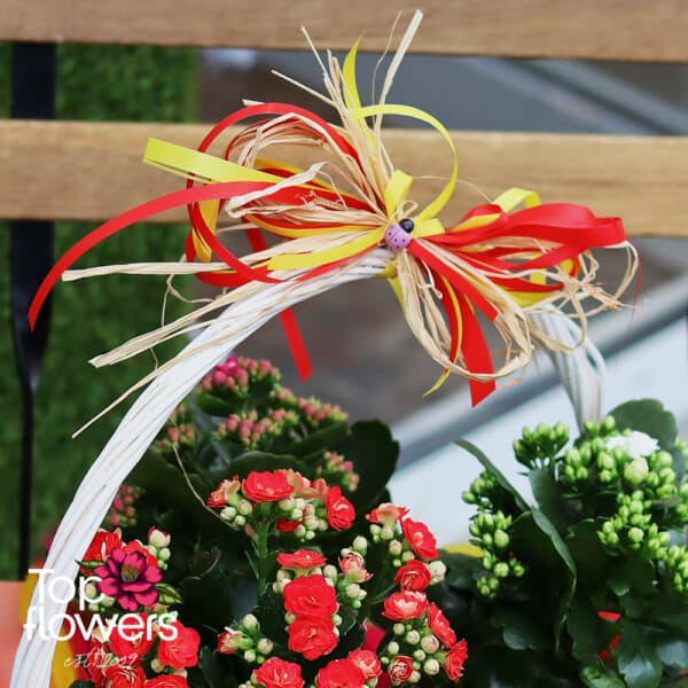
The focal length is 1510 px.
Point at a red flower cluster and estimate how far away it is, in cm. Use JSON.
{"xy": [286, 502], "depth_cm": 44.3}
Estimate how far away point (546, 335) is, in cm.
48.9
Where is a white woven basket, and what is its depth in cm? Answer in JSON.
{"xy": [145, 435], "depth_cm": 42.6}
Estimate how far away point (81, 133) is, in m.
0.62
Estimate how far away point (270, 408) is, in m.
0.54
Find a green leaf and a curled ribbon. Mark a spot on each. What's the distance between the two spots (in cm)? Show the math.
Green leaf: pixel (546, 559), depth: about 47.0 cm
Curled ribbon: pixel (365, 221), depth: about 46.5 cm
Offset across the image: about 11.9 cm
Depth offset = 47.0 - 46.5 = 0.5 cm
Total distance = sqrt(offset across the image^2 + depth offset^2) = sqrt(11.9^2 + 0.5^2) = 11.9 cm
